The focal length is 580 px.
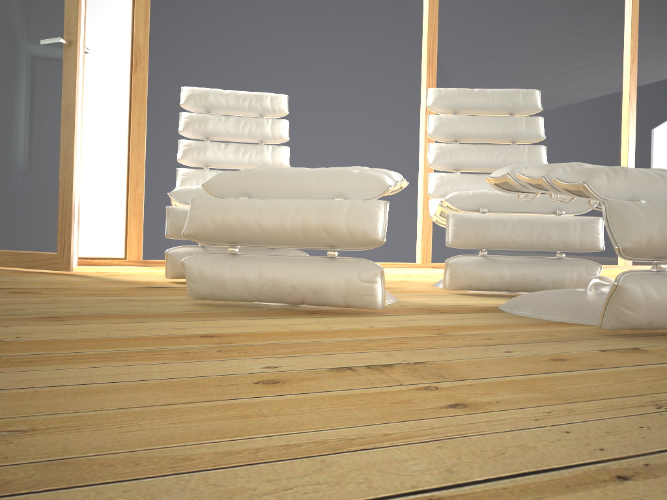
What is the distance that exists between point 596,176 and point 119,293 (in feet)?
4.63

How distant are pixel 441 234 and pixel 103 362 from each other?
332cm

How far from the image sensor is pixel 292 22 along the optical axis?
3.59 metres

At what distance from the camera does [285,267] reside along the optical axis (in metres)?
1.52

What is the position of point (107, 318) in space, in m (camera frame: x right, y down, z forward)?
(-0.51, 0.20, 1.31)

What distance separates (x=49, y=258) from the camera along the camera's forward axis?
2.53 m

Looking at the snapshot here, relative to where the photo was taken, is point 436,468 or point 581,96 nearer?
point 436,468

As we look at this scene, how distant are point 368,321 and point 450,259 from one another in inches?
32.8

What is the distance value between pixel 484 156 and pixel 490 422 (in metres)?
2.24

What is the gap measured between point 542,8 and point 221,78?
253 centimetres

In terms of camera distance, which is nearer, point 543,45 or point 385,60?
point 385,60

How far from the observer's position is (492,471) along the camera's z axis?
508mm

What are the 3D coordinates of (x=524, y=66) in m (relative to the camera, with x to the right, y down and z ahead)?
(1.41, -1.23, 4.26)

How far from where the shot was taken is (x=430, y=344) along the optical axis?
111 cm

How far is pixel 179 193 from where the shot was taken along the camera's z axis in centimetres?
232

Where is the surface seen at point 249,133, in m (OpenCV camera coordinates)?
(-0.44, -0.52, 3.00)

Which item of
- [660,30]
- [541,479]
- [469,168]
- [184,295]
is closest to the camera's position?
[541,479]

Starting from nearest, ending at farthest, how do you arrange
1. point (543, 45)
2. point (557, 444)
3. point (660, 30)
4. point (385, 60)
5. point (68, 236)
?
point (557, 444) → point (68, 236) → point (385, 60) → point (543, 45) → point (660, 30)

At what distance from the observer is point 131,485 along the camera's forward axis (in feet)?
1.51

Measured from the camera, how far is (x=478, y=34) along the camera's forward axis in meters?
4.11

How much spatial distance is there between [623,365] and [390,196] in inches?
115

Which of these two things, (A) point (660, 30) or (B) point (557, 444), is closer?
(B) point (557, 444)

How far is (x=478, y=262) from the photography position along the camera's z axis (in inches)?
83.1
